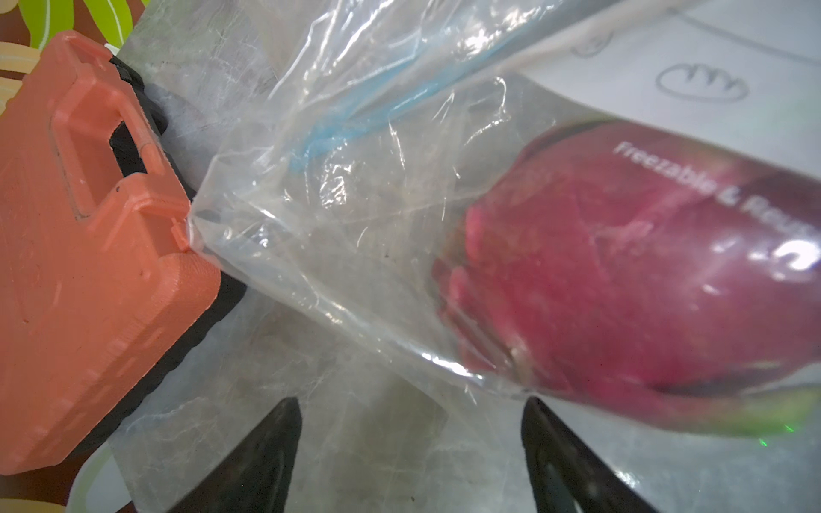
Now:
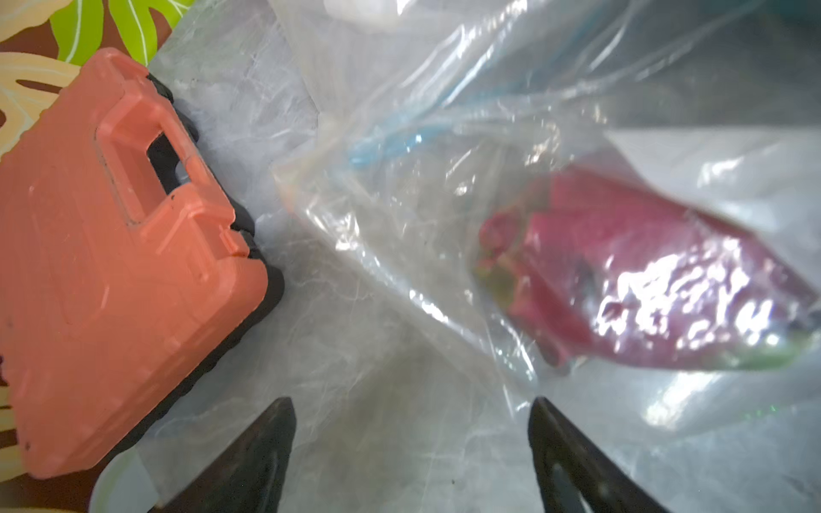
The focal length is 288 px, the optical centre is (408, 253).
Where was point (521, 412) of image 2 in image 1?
[488, 428]
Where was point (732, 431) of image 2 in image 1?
[733, 463]
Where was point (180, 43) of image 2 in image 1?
[151, 23]
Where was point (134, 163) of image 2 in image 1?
[92, 153]
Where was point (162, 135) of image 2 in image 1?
[122, 122]
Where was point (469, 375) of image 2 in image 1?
[433, 384]
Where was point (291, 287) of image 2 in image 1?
[254, 283]
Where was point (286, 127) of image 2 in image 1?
[252, 110]
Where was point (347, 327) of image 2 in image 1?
[309, 327]
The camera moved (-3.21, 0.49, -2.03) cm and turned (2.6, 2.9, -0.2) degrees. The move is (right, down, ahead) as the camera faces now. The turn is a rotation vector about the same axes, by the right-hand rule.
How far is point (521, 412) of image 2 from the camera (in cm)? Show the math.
In image 1: (488, 428)
Lens distortion: small, but non-square pixels can throw off triangulation
Depth ≈ 16.6 cm
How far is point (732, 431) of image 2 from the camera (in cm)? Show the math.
In image 1: (733, 463)
Lens distortion: small, but non-square pixels can throw off triangulation
Depth ≈ 14.1 cm
